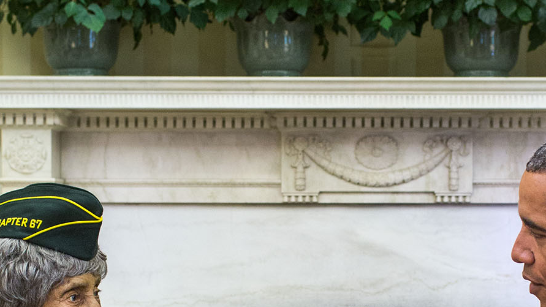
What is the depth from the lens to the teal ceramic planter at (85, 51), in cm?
355.7
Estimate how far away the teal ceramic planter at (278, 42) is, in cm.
355.5
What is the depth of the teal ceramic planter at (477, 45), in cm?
356.1
